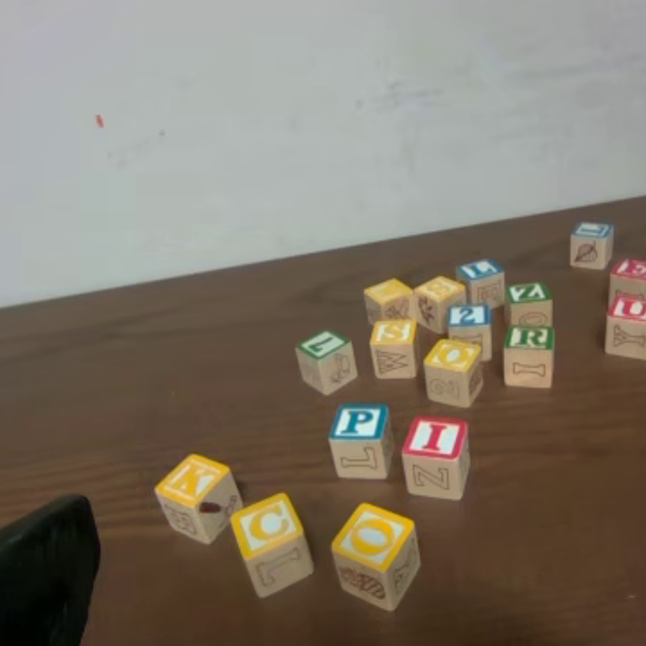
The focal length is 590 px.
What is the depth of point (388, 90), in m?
0.554
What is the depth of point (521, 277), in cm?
51.4
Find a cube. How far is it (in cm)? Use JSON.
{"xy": [375, 541], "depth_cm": 26.2}
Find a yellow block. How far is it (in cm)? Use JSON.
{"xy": [264, 523], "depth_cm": 27.9}
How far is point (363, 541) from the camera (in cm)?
26.3
